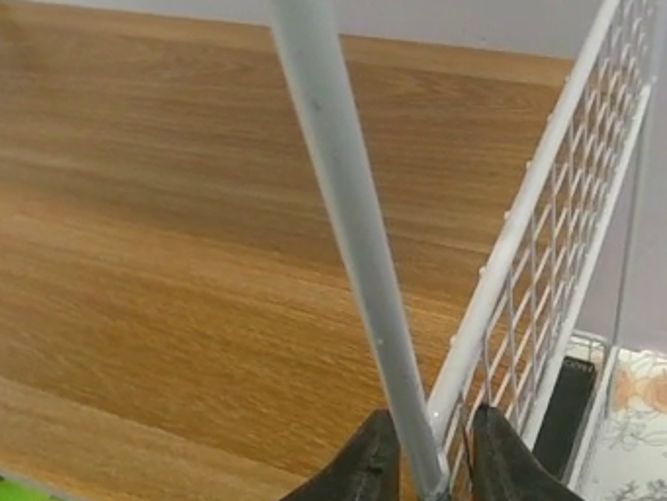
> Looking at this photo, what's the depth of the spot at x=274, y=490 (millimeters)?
Maybe 174 mm.
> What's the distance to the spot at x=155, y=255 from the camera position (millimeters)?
The camera is 236 mm from the spot at x=155, y=255.
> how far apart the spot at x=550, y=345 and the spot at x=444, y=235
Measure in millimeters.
Close to 43 mm.
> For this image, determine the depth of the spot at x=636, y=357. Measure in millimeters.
About 455 mm from the camera.
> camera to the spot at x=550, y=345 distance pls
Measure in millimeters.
Estimated at 197 mm.
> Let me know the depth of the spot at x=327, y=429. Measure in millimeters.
Depth: 181 mm.
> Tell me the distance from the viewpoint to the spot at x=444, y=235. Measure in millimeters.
Roughly 215 mm.
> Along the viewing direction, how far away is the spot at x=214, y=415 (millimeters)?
About 192 mm from the camera.
